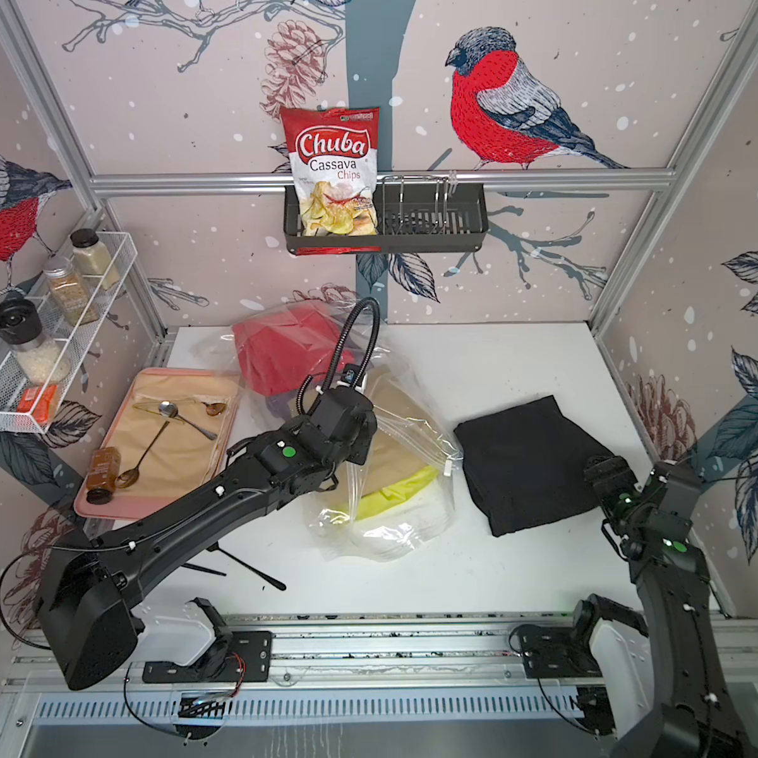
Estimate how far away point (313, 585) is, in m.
0.825
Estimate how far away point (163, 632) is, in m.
0.532
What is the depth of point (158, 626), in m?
0.519
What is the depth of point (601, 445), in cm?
91.0
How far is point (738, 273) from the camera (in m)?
0.810
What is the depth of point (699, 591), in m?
0.530
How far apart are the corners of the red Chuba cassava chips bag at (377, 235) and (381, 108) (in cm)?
22.7
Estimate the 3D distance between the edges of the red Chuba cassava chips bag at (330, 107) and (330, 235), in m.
0.227
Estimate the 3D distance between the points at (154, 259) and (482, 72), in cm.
81.9
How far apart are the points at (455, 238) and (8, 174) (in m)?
0.803
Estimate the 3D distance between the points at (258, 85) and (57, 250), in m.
0.489
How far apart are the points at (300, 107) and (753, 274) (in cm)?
85.4
